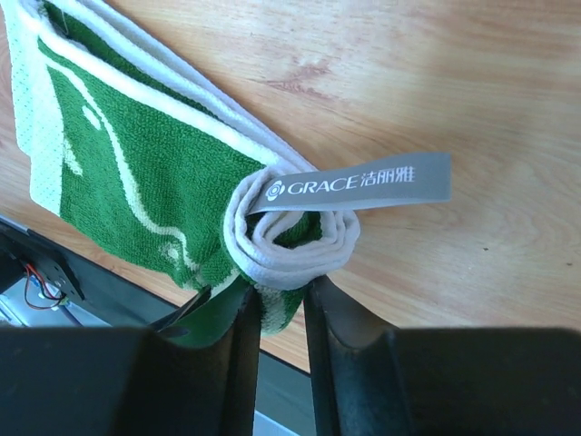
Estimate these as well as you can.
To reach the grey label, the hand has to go right.
